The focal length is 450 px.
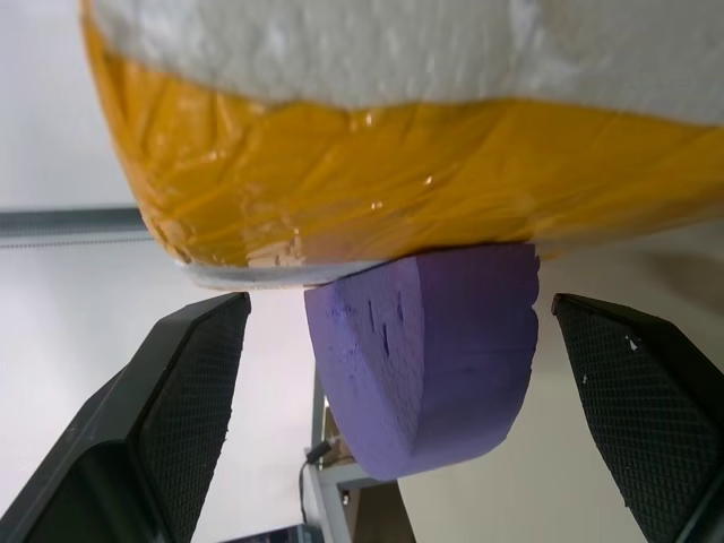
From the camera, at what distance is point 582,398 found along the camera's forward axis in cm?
9.0

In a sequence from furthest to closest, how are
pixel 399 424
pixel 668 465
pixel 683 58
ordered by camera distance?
1. pixel 399 424
2. pixel 668 465
3. pixel 683 58

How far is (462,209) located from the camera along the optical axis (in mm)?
62

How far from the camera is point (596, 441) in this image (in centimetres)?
8.5

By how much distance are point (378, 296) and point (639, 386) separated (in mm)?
47

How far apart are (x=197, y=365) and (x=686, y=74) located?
7.5 centimetres

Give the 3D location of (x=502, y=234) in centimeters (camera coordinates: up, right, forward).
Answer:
(0.7, 2.4, 7.5)

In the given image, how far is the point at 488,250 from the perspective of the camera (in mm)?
75

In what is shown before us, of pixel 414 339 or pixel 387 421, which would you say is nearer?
pixel 414 339

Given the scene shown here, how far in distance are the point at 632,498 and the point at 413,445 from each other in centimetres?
3.8

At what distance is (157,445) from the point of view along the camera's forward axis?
0.198 feet

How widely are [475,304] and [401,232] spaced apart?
0.018 m

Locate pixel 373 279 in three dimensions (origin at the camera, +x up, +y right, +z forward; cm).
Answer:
(-0.1, 0.2, 8.7)

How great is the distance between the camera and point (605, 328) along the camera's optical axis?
0.081m

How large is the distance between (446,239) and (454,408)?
0.030 metres

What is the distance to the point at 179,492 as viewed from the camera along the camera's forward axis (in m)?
0.066

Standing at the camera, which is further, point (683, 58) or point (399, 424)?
point (399, 424)

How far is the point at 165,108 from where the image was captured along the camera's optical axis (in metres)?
0.044

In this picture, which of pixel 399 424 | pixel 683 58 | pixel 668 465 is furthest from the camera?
pixel 399 424

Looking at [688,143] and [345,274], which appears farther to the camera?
[345,274]

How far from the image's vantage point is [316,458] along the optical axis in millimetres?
829

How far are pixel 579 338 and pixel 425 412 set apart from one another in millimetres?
37

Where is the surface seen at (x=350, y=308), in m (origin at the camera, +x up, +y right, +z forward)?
(-0.008, -0.003, 0.107)
